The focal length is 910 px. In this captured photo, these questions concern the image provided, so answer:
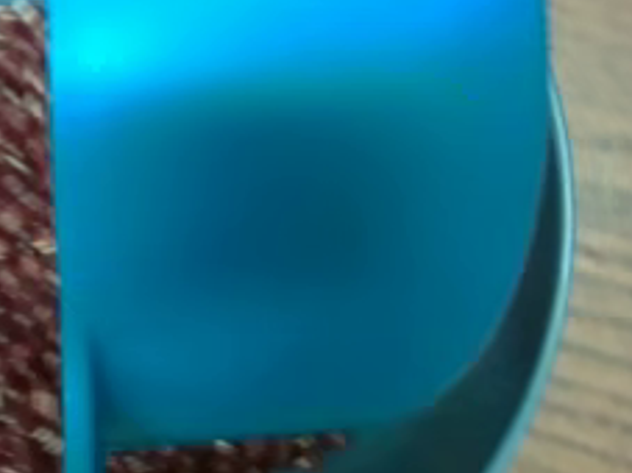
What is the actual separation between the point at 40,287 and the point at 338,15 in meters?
0.132

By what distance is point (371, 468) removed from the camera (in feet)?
0.622

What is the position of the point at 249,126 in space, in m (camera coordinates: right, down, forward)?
(-0.007, -0.011, 0.090)

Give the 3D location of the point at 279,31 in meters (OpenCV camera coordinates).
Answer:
(-0.004, -0.020, 0.090)

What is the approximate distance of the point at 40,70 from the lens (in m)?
0.209

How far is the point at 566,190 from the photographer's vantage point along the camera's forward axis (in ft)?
0.511

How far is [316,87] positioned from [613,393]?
0.625 ft

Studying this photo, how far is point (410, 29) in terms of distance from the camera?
95 mm

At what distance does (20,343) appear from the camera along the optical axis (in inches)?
7.85

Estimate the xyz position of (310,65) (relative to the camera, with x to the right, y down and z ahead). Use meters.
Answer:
(-0.001, -0.017, 0.091)

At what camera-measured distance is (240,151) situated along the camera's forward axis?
0.296 feet

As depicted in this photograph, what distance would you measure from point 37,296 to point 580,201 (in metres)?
0.146

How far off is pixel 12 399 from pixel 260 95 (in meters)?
0.135

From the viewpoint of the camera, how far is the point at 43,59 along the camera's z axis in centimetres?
20.9

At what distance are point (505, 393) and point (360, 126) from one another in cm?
7.9

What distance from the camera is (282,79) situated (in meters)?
0.091

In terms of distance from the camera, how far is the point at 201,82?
88 millimetres

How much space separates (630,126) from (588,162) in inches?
0.54
